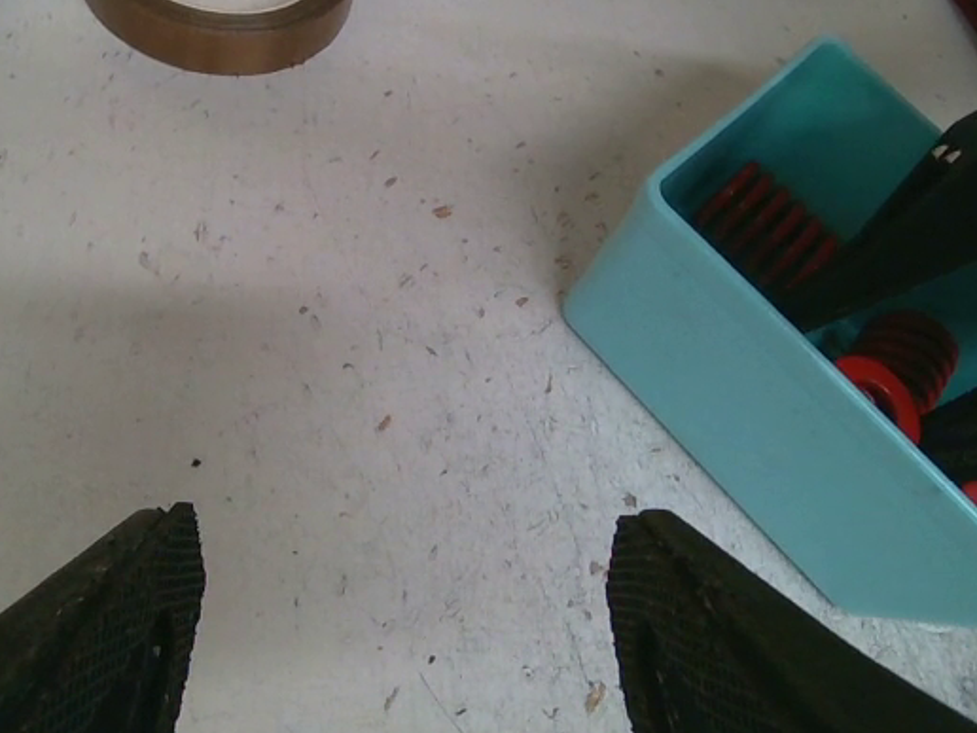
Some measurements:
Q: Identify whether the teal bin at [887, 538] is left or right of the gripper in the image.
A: Right!
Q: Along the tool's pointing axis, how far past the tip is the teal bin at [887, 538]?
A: Estimated 7.3cm.
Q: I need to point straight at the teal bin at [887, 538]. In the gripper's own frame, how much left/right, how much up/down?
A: It's 12.2cm right and 6.8cm down.
